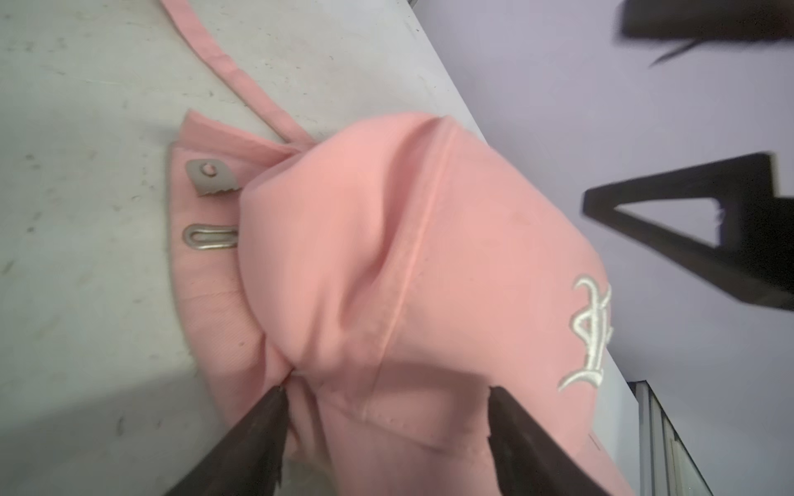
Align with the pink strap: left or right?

left

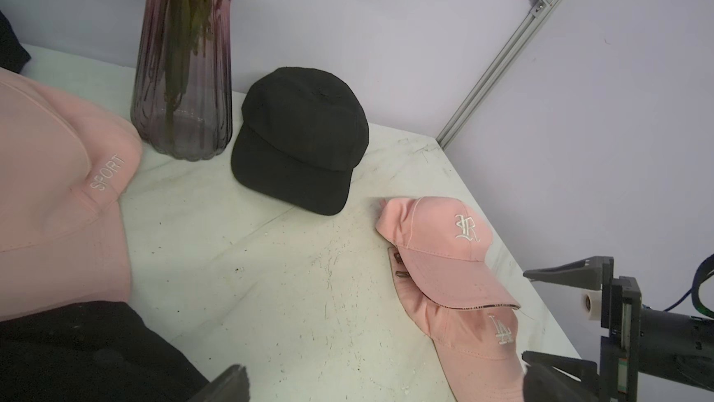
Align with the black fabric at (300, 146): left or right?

left

